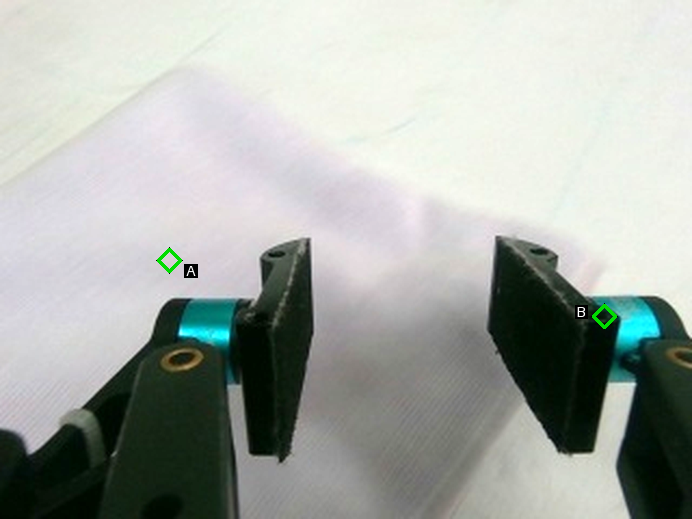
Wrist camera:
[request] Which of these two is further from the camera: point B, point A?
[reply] Point A
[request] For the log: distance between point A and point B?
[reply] Roughly 15.4 cm
